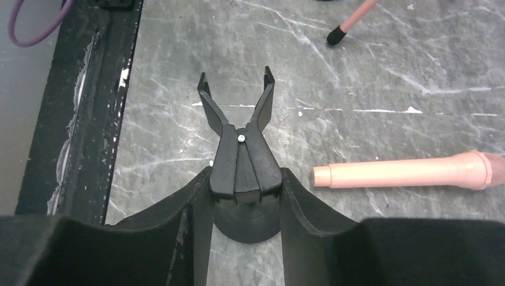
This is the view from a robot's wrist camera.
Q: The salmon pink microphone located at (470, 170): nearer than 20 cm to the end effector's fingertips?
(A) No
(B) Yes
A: (A) No
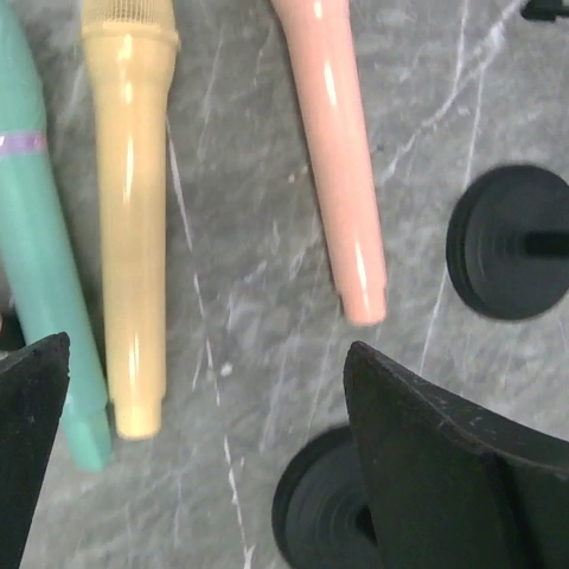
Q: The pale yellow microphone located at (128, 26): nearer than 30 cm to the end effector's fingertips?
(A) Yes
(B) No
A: (A) Yes
